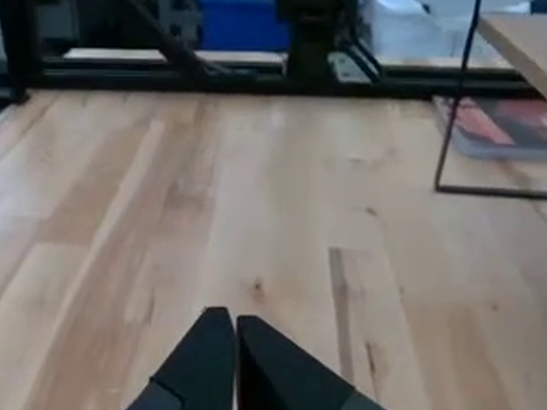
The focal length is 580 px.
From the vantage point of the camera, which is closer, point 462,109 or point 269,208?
point 269,208

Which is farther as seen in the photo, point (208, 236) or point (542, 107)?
point (542, 107)

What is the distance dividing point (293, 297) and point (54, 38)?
268.4cm

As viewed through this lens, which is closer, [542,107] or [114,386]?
[114,386]

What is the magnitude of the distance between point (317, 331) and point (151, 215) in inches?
7.05

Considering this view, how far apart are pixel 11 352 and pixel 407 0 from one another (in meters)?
1.821

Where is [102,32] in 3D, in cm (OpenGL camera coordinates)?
(-82.7, 82.9, -272.5)

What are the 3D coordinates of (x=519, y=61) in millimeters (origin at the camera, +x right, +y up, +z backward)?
(148, 88, -388)

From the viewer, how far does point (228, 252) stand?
0.431 meters

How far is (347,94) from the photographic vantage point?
28.84 inches

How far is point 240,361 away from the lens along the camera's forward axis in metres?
0.086

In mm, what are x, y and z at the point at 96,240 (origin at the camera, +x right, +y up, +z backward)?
(-137, -27, -433)

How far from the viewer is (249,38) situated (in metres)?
2.129

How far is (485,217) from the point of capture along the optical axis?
0.500 meters

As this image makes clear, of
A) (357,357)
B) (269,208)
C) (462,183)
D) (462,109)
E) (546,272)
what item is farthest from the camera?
(462,109)

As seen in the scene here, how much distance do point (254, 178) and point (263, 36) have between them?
1.691m

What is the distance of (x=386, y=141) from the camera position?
0.627 meters

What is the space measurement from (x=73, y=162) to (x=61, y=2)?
236.6cm

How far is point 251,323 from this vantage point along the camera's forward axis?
10.0cm

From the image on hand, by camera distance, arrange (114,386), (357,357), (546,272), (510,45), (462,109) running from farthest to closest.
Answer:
(462,109) > (546,272) > (510,45) > (357,357) > (114,386)

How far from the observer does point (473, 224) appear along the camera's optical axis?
0.491m

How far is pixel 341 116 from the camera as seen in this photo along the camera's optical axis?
0.681m

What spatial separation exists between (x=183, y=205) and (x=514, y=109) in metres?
0.413
